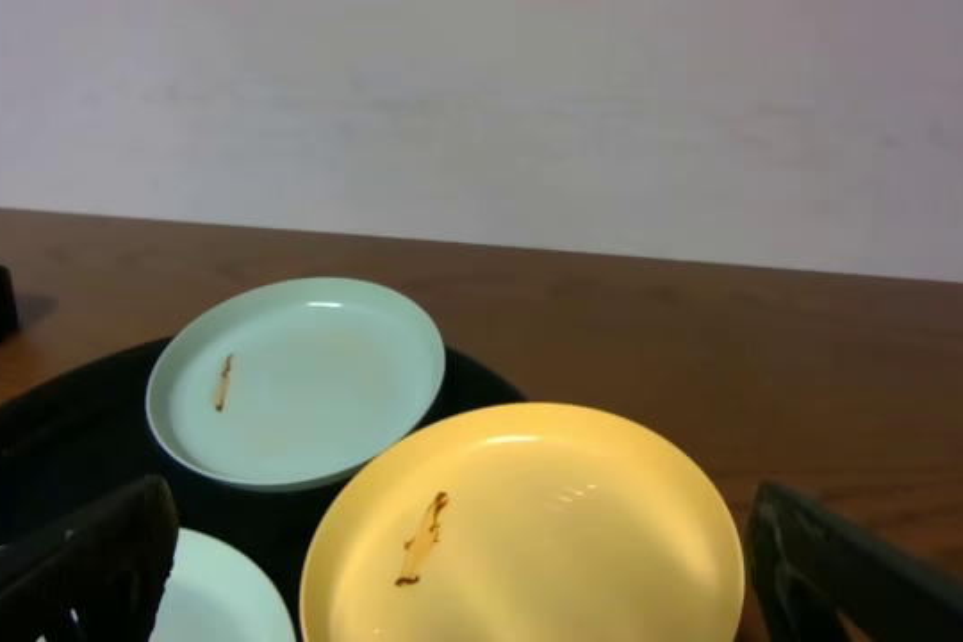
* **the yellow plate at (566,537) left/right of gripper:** right
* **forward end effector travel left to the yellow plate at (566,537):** 137 millimeters
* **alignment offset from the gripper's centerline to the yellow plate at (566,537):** right 53 millimeters, down 139 millimeters
